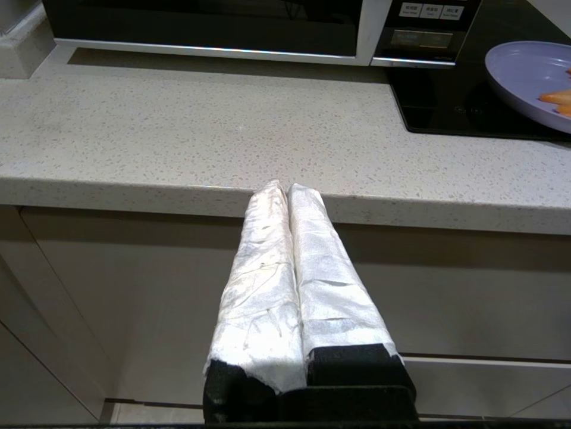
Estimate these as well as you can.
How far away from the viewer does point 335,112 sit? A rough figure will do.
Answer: 45 cm
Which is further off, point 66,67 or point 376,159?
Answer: point 66,67
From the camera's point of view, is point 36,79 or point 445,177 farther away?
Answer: point 36,79
